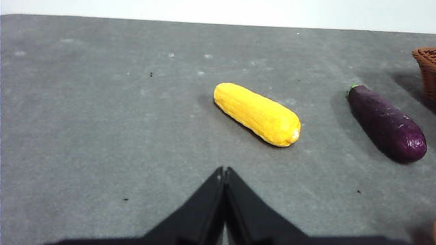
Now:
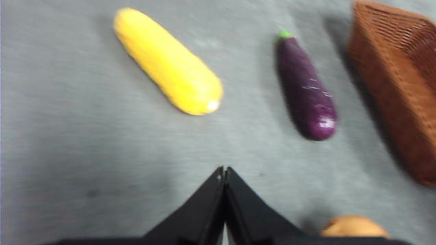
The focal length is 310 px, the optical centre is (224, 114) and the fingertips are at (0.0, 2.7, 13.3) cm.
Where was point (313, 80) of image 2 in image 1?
[390, 109]
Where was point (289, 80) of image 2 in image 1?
[366, 115]
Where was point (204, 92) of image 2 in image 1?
[287, 121]
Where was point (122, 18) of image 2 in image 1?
[218, 88]
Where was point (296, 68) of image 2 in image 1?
[370, 104]
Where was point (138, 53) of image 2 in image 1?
[232, 109]
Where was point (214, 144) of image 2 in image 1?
[306, 168]
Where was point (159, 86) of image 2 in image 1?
[251, 129]
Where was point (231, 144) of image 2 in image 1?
[323, 169]
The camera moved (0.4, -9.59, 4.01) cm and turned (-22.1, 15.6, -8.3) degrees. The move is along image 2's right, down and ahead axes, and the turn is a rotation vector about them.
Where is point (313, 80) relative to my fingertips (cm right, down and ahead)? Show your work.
In image 1: (390, 109)
Lens distortion: small
Corrected for the turn = (390, 109) rotated by (22.1, -15.6, 8.3) degrees = (307, 7)
Parallax in y = 7 - 80 = -73 px
Pixels from centre = 7 - 114 = -107 px
Depth = (focal length * move down - pixels from centre * move ahead) / parallax = (310 * (-9.59) - (-107) * 4.01) / (-73) = (-2972.9 - (-429.07)) / (-73) = -2543.83 / (-73) = 34.8 cm
Right of the camera = (x - centre x) * depth / focal length = (313 - 224) * 34.8 / 310 = 10.0 cm
Down from the camera = (y - centre y) * depth / focal length = (80 - 114) * 34.8 / 310 = -3.8 cm
From the fingertips = (right, down, depth) - fingertips = (10.0, -3.8, 34.8) - (0.0, 2.7, 13.3) = (10.0, -6.5, 21.5) cm
Between the fingers? no
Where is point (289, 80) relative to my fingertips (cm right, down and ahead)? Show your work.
In image 1: (366, 115)
Lens distortion: small
Corrected for the turn = (366, 115) rotated by (22.1, -15.6, 8.3) degrees = (285, 9)
Parallax in y = 9 - 80 = -71 px
Pixels from centre = 9 - 114 = -105 px
Depth = (focal length * move down - pixels from centre * move ahead) / parallax = (310 * (-9.59) - (-105) * 4.01) / (-71) = (-2972.9 - (-421.05)) / (-71) = -2551.85 / (-71) = 35.9 cm
Right of the camera = (x - centre x) * depth / focal length = (289 - 224) * 35.9 / 310 = 7.5 cm
Down from the camera = (y - centre y) * depth / focal length = (80 - 114) * 35.9 / 310 = -3.9 cm
From the fingertips = (right, down, depth) - fingertips = (7.5, -3.9, 35.9) - (0.0, 2.7, 13.3) = (7.5, -6.6, 22.6) cm
Between the fingers? no
